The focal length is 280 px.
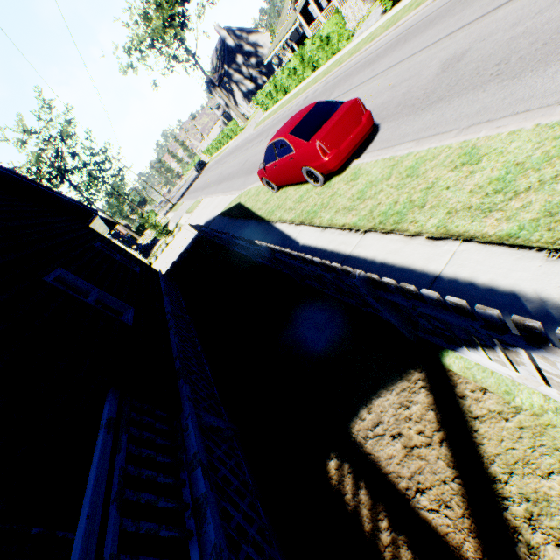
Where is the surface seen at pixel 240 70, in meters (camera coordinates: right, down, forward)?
(-6.98, -36.72, 49.06)

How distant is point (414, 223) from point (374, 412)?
2794 mm

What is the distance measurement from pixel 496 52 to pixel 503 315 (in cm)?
612

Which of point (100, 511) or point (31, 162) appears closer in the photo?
point (100, 511)

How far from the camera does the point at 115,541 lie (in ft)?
6.55

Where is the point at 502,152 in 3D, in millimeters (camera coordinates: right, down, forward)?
(3073, -1757, 3863)

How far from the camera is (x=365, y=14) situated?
2109 centimetres

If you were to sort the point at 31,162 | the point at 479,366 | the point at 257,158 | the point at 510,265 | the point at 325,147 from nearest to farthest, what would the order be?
the point at 479,366, the point at 510,265, the point at 325,147, the point at 257,158, the point at 31,162

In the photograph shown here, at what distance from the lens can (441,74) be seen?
6.73m

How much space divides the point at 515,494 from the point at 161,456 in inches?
125

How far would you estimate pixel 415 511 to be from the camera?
239 centimetres

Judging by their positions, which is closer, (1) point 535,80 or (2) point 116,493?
(2) point 116,493

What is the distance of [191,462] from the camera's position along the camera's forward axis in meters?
3.15

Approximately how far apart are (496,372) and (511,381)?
0.12 meters

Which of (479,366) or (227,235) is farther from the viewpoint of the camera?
(227,235)

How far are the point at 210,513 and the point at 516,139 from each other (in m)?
5.73

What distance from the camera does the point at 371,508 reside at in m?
2.63

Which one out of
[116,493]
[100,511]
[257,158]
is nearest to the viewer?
[100,511]

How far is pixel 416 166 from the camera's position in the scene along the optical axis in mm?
5086

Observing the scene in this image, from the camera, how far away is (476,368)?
2.62m

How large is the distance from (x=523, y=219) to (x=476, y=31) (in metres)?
6.73

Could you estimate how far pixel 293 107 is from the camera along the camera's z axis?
65.6 feet

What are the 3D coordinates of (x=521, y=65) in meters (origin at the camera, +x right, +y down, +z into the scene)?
(4.17, -3.72, 4.84)
